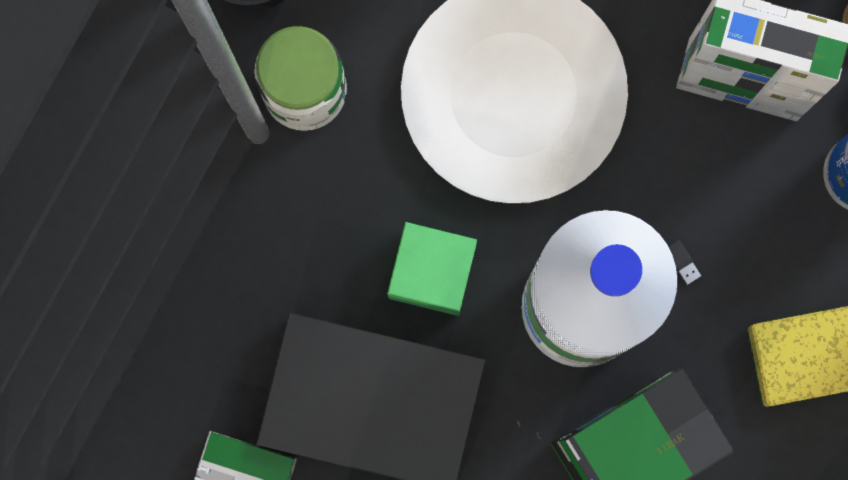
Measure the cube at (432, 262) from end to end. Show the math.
Actual size ≈ 5.5 cm
Edge pixels: (422, 306), (441, 231)
Size in the image = √((441 − 422)² + (306 − 231)²) = 77 px
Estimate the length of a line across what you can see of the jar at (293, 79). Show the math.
Actual size ≈ 6.0 cm
Edge pixels: (258, 88), (342, 68)
Size in the image = √((342 − 258)² + (88 − 68)²) = 86 px
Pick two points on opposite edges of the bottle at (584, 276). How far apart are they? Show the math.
Actual size ≈ 8.6 cm
Edge pixels: (549, 241), (646, 338)
Size in the image = √((646 − 549)² + (338 − 241)²) = 137 px
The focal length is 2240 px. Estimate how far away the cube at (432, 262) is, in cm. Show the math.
Depth = focal length × actual size / size in the image = 2240 × 5.5 / 77 = 160.0 cm
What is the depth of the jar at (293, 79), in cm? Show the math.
Depth = focal length × actual size / size in the image = 2240 × 6.0 / 86 = 156.3 cm
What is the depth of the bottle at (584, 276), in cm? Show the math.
Depth = focal length × actual size / size in the image = 2240 × 8.6 / 137 = 140.6 cm
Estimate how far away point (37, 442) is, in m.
1.484
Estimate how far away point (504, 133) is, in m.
1.643
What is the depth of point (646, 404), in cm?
145.4
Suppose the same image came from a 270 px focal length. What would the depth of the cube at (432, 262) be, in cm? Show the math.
Depth = focal length × actual size / size in the image = 270 × 5.5 / 77 = 19.3 cm
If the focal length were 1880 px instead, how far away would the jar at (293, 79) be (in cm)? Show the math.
Depth = focal length × actual size / size in the image = 1880 × 6.0 / 86 = 131.2 cm
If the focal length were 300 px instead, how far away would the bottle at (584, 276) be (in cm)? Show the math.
Depth = focal length × actual size / size in the image = 300 × 8.6 / 137 = 18.8 cm
